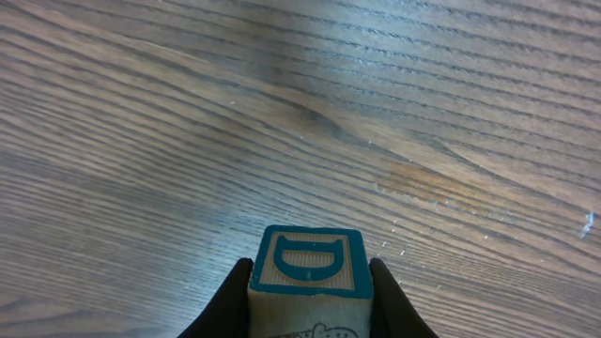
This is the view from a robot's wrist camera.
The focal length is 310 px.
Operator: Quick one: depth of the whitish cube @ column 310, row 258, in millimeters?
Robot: about 83 mm
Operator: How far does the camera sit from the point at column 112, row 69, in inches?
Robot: about 5.6 in
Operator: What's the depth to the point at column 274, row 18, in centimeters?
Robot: about 13.7 cm
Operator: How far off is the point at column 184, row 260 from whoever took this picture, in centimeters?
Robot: about 17.6 cm
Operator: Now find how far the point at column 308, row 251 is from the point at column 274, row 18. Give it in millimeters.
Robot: about 106 mm
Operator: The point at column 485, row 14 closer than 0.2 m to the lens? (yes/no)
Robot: yes
